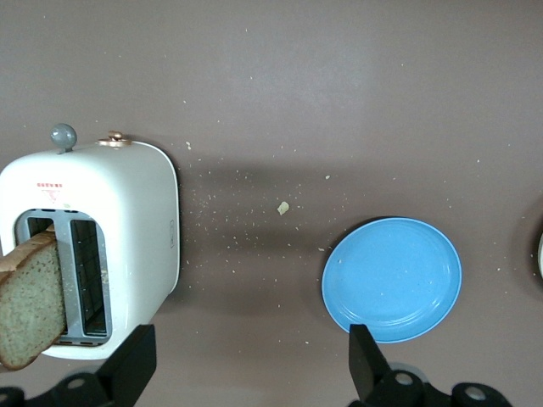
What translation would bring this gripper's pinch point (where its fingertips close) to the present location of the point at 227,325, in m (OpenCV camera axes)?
(-0.063, 0.125, 0.355)

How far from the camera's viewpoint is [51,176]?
0.974ft

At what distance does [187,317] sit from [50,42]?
42.4 centimetres

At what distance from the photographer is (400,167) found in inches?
17.63

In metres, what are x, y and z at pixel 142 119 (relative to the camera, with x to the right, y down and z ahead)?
(-0.177, -0.117, 0.439)

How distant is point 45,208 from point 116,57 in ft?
0.738

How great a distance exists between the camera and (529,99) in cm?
42.1

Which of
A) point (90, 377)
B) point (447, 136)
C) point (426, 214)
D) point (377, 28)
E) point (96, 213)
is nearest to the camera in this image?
point (90, 377)

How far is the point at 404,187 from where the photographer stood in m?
0.455

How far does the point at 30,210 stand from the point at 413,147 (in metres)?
0.447

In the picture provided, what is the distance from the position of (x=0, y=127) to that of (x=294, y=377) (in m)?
0.574

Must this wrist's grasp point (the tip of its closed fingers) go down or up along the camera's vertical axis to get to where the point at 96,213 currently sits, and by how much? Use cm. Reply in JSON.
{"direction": "up", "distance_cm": 5.6}

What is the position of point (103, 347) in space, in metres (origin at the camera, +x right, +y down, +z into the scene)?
(-0.180, 0.147, 0.343)

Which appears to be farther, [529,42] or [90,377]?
[529,42]

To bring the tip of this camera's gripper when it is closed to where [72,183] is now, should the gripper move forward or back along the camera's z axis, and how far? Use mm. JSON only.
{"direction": "forward", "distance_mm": 134}

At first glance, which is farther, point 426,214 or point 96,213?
point 426,214

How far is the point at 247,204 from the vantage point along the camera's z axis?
46.6cm

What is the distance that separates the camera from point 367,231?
0.465 metres

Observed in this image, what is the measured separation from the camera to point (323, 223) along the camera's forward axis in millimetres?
471

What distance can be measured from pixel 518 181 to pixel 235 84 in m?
0.407

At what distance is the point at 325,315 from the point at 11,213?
0.418 m

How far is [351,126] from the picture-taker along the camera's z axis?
1.428 feet

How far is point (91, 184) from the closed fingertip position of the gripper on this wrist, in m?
0.224

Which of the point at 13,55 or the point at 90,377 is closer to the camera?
the point at 90,377

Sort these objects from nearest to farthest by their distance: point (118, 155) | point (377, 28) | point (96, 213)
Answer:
point (96, 213), point (118, 155), point (377, 28)

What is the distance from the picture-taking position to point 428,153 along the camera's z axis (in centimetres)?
44.2

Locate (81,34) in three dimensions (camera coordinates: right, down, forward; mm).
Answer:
(-244, -219, 413)
